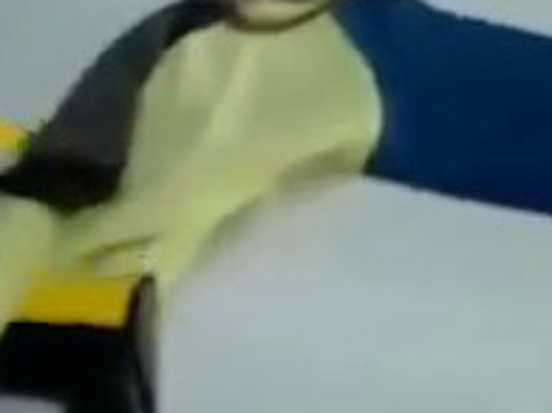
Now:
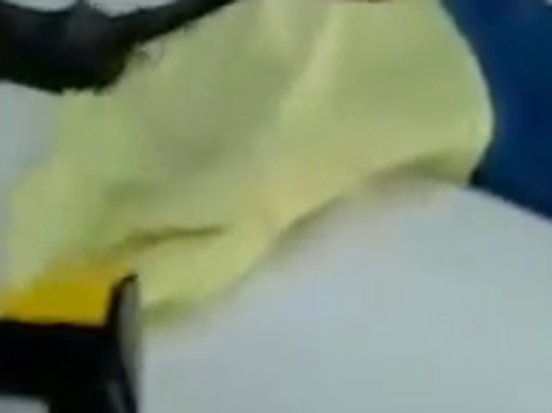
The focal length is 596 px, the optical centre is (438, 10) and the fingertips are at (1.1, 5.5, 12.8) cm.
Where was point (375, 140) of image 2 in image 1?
[283, 149]
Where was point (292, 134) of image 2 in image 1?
[213, 155]
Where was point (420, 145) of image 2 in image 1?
[321, 148]
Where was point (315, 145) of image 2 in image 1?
[233, 161]
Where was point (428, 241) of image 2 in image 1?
[336, 229]
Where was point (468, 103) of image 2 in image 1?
[362, 108]
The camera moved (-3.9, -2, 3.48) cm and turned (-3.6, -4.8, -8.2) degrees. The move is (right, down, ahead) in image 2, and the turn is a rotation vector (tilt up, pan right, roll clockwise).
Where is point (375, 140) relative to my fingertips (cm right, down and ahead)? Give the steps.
In image 1: (283, 149)
Lens distortion: too large to triangulate
Estimated depth ≈ 31.6 cm
Right of the camera = (x - centre x) × depth / focal length = (375 - 438) × 31.6 / 596 = -3.3 cm
Down from the camera = (y - centre y) × depth / focal length = (140 - 10) × 31.6 / 596 = 6.9 cm
Offset = (right, down, depth) - fingertips = (-3.3, 6.9, 31.6) - (1.1, 5.5, 12.8) = (-4.4, 1.4, 18.8) cm
Is that point where the fingertips would close? no
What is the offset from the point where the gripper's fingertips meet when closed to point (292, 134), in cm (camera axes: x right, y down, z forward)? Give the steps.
In image 1: (213, 155)
Lens distortion: too large to triangulate
Estimated depth ≈ 33.1 cm
Right of the camera ≈ -8.4 cm
Down from the camera ≈ 7.2 cm
Offset = (right, down, depth) - fingertips = (-8.4, 7.2, 33.1) - (1.1, 5.5, 12.8) = (-9.5, 1.7, 20.3) cm
Is that point where the fingertips would close? no
